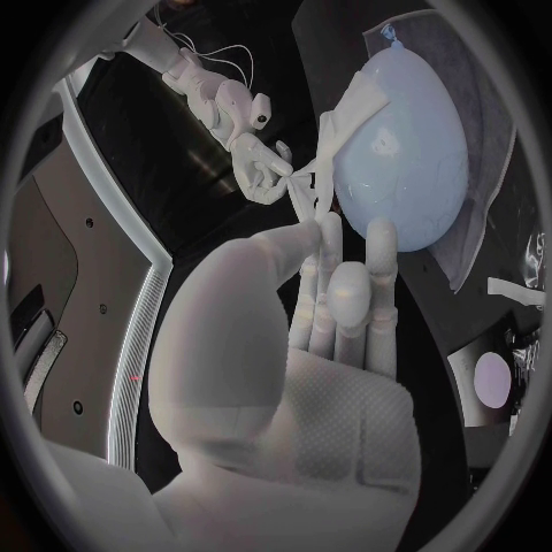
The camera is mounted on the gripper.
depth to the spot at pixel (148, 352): 1.034 m
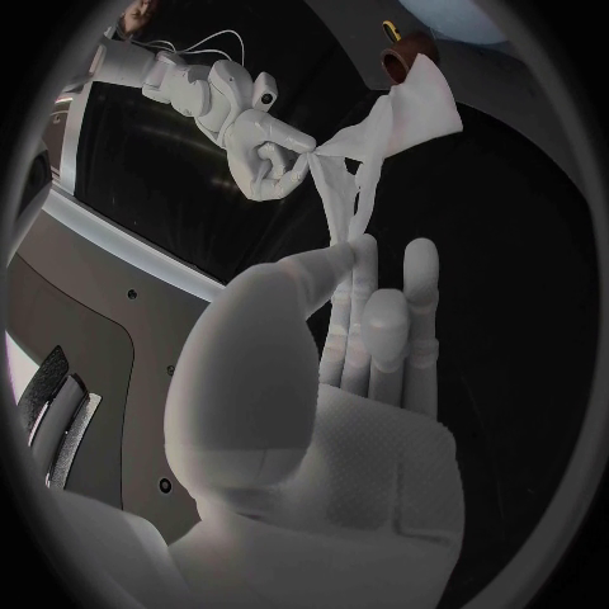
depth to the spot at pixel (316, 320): 0.773 m
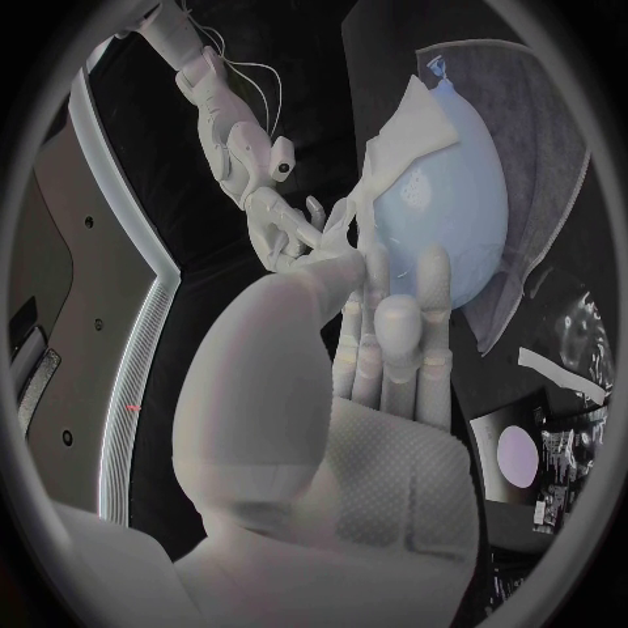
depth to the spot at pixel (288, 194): 1.070 m
